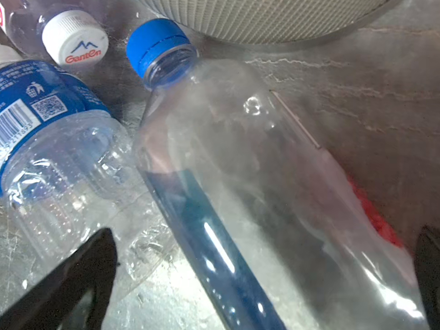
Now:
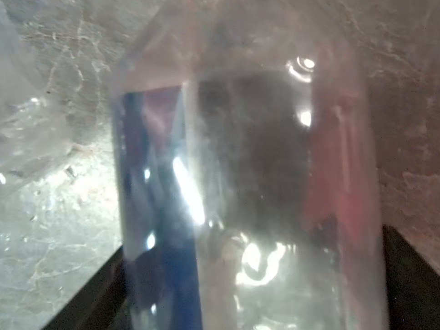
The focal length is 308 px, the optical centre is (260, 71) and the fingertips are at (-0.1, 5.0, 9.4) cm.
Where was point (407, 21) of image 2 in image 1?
[383, 187]
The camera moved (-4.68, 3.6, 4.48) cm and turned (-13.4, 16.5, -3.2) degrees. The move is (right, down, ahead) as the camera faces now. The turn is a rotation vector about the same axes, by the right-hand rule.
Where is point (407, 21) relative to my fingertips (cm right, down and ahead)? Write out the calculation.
In image 1: (383, 187)
Lens distortion: small
Without the rotation = (383, 187) rotated by (13.4, -16.5, 3.2) degrees = (280, 109)
Shift in x = 280 − 407 = -127 px
Pixels from centre = 280 − 260 = 20 px
Depth = (focal length × move right − pixels from centre × move ahead) ÷ shift = (308 × (-4.68) − 20 × 4.48) ÷ (-127) = (-1441.44 − 89.6) ÷ (-127) = -1531.04 ÷ (-127) = 12.1 cm
Right of the camera = (x − centre x) × depth ÷ focal length = (407 − 260) × 12.1 ÷ 308 = 5.8 cm
Down from the camera = (y − centre y) × depth ÷ focal length = (21 − 71) × 12.1 ÷ 308 = -2.0 cm
Offset = (right, down, depth) − fingertips = (5.8, -2.0, 12.1) − (-0.1, 5.0, 9.4) = (5.9, -7.0, 2.7) cm
Is that point where the fingertips would close? no
